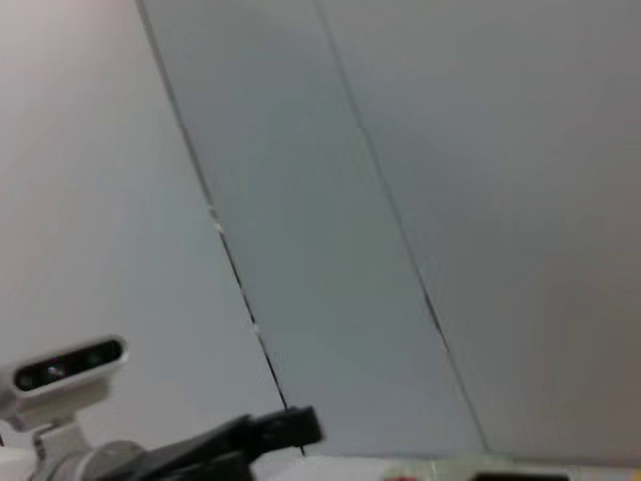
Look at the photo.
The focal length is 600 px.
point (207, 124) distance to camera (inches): 40
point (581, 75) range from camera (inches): 21
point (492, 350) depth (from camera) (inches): 27
